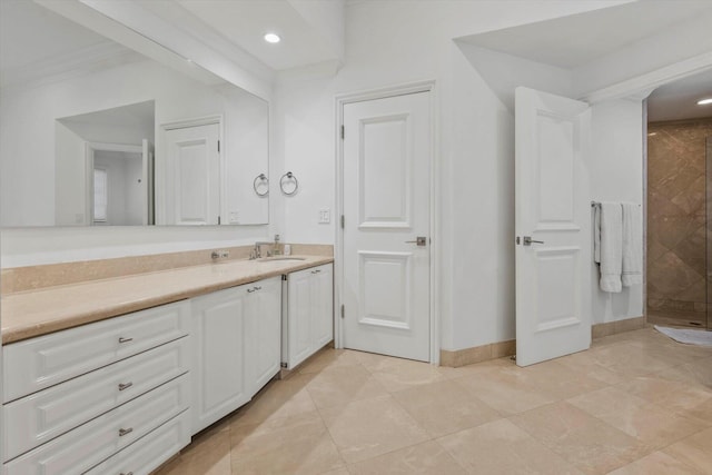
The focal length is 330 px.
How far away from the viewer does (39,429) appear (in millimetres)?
960

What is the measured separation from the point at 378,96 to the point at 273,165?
109 centimetres

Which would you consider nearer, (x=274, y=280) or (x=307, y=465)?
(x=307, y=465)

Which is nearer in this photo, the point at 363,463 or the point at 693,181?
the point at 363,463

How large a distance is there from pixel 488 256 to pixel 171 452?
2.31m

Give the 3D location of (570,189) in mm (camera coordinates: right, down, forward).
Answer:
(1734, -387, 2684)

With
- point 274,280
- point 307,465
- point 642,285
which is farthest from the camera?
point 642,285

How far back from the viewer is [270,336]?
206 cm

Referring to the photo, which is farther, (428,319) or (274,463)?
(428,319)

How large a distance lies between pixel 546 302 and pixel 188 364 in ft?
8.30

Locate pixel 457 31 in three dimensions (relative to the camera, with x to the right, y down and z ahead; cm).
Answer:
(74, -149, 240)

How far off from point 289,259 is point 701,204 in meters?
4.76

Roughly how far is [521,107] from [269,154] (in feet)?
6.77

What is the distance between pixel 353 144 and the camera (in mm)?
2734

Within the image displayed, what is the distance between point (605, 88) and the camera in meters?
2.71

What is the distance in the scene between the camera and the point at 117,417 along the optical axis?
3.84 feet

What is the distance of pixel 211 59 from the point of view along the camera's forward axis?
2.31 metres

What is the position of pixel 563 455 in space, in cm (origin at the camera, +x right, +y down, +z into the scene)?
(96, 101, 153)

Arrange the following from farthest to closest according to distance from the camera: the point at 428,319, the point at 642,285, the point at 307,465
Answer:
the point at 642,285 > the point at 428,319 > the point at 307,465

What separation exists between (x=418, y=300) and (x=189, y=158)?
6.28 ft

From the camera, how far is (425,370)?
7.95 feet

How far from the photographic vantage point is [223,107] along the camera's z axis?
7.96ft

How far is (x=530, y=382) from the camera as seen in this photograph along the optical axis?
7.36ft
